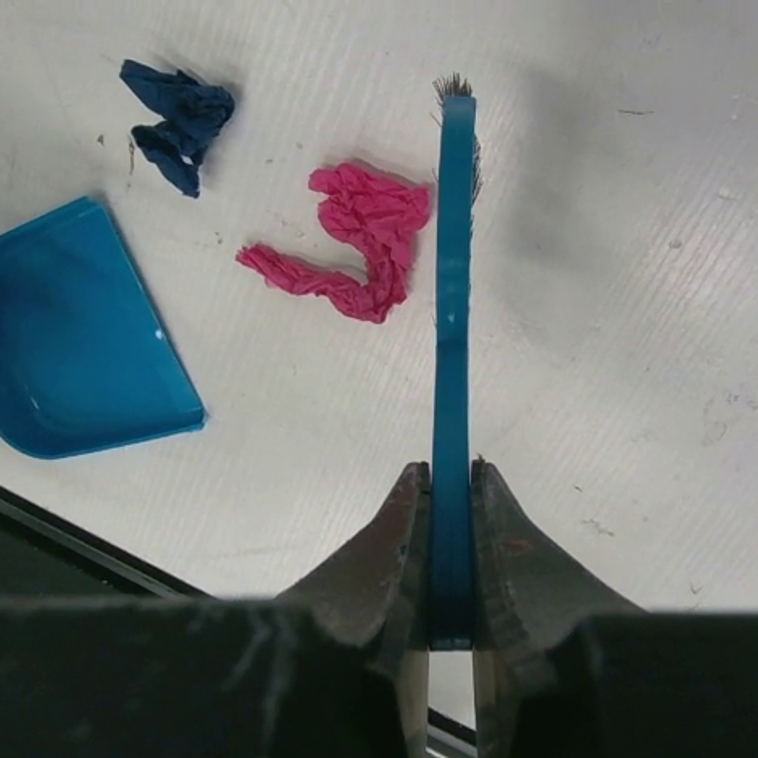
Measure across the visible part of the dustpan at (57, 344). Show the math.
True size ≈ 12.6 cm
Opposite edges: (5, 234), (108, 449)
Apparent size = √((108 - 5)² + (449 - 234)²) = 238 px
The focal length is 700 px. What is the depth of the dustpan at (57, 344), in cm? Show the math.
Depth = focal length · true size / apparent size = 700 · 12.6 / 238 = 37.1 cm
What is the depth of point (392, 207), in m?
0.313
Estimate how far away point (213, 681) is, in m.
0.031
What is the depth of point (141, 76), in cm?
29.8
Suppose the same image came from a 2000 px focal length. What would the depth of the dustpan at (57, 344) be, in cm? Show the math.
Depth = focal length · true size / apparent size = 2000 · 12.6 / 238 = 105.9 cm
